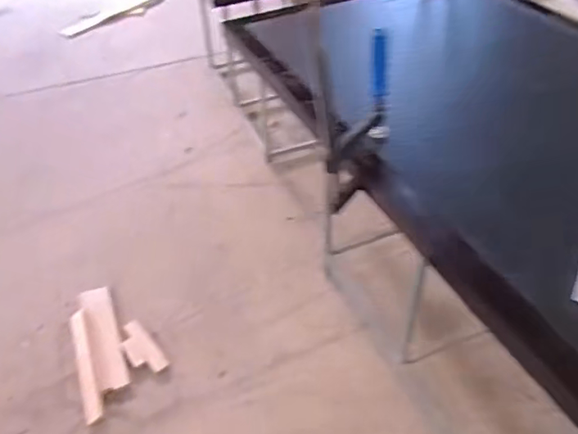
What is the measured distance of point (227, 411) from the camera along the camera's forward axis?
5.169ft

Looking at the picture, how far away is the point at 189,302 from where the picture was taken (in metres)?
1.90

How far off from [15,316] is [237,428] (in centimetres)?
96.0

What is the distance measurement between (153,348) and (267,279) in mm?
468

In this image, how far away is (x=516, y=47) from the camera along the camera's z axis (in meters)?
1.36

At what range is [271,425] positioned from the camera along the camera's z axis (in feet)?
5.02

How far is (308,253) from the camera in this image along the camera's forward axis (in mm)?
1958

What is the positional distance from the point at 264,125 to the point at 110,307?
1092 millimetres

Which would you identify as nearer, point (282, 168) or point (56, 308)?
point (56, 308)

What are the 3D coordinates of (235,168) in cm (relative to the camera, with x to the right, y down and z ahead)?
(-25.6, -23.2, 244.6)

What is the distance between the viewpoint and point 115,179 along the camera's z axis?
2.37m

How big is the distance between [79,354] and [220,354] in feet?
1.57

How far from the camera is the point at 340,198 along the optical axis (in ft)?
3.02

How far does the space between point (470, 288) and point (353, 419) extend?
3.042 ft

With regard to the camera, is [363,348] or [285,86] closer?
[285,86]

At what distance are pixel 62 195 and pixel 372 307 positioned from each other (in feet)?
4.73

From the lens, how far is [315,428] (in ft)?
4.90

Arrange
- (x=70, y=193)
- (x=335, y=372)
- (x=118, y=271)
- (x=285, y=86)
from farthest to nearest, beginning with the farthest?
(x=70, y=193), (x=118, y=271), (x=335, y=372), (x=285, y=86)

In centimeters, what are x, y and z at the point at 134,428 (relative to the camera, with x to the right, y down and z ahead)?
(-46.7, 64.0, 155.1)

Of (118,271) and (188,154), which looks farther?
(188,154)

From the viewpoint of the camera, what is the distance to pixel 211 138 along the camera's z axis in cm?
263.9

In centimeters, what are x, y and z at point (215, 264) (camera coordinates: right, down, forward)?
(-28.9, 18.6, 202.2)

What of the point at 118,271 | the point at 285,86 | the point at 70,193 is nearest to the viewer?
the point at 285,86
